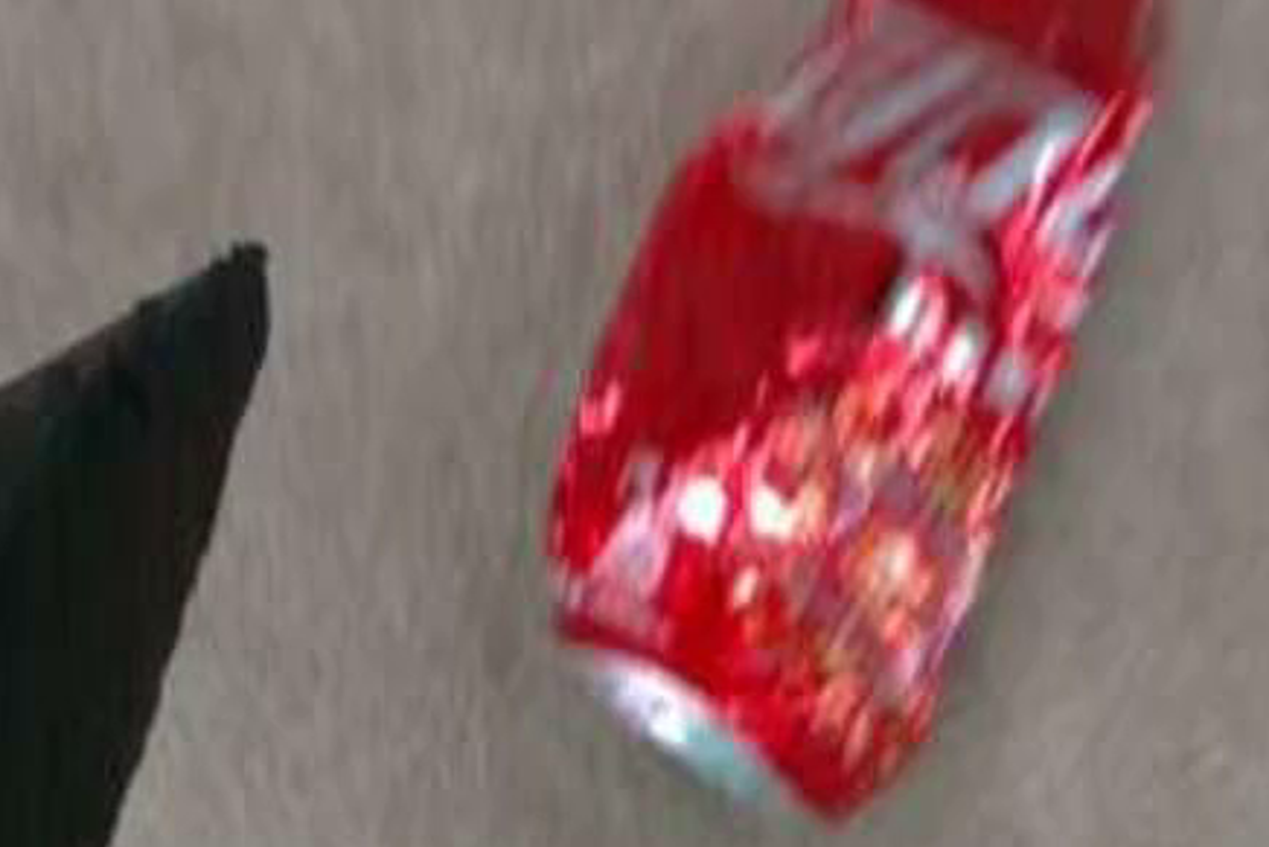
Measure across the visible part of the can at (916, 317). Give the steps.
Actual size ~ 7.0 cm
Edge pixels: (653, 218), (1064, 374)
Size in the image = sqrt((1064 - 653)**2 + (374 - 218)**2) = 440 px
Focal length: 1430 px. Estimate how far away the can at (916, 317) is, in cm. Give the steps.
Depth = focal length * actual size / size in the image = 1430 * 7.0 / 440 = 22.8 cm
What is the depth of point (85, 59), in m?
0.297
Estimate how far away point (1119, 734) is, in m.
0.249
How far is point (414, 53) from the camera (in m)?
0.282
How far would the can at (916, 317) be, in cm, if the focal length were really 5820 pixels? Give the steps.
Depth = focal length * actual size / size in the image = 5820 * 7.0 / 440 = 92.6 cm
